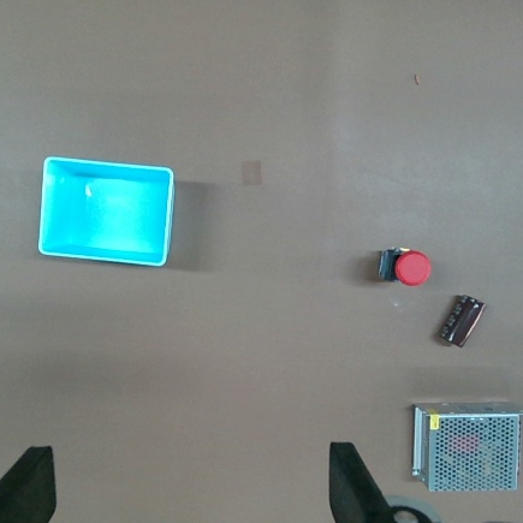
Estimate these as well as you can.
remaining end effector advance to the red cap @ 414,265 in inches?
13.6
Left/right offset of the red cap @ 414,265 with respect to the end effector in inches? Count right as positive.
8.5
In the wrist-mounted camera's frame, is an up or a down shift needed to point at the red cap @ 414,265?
up
